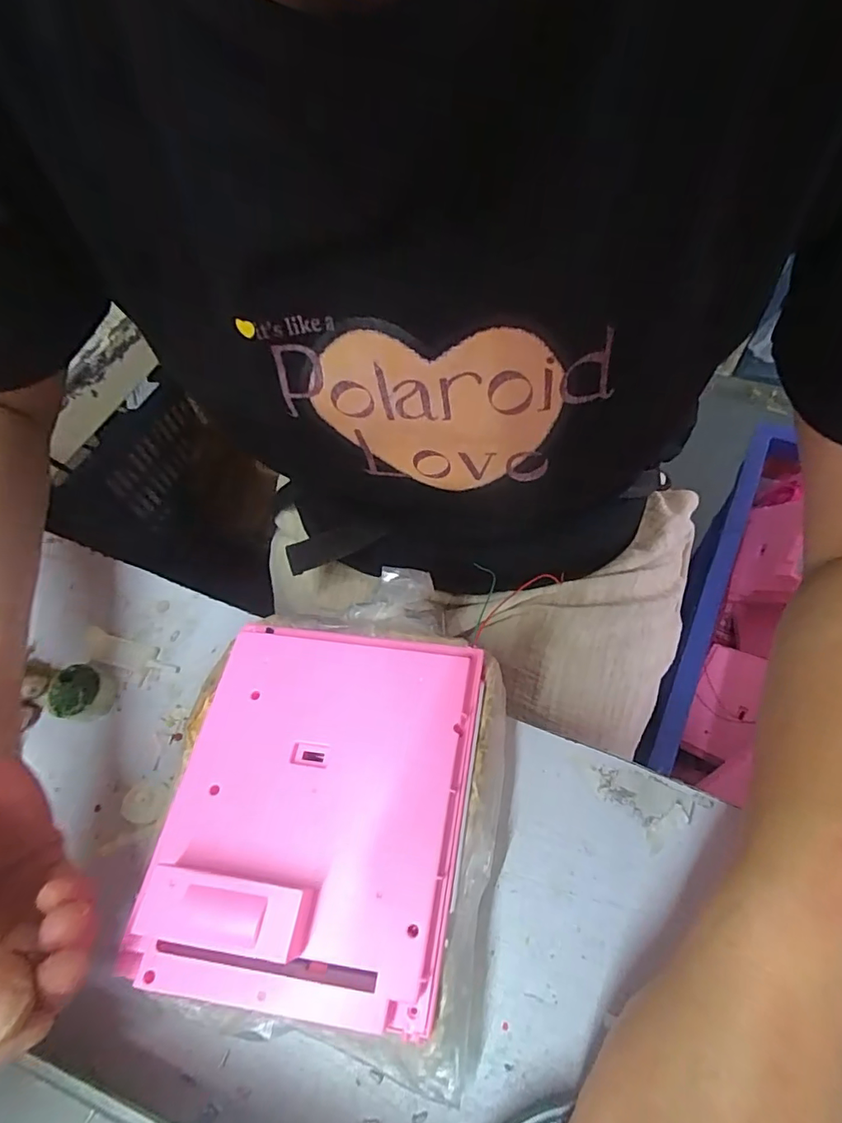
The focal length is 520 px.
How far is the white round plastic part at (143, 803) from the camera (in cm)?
28.3
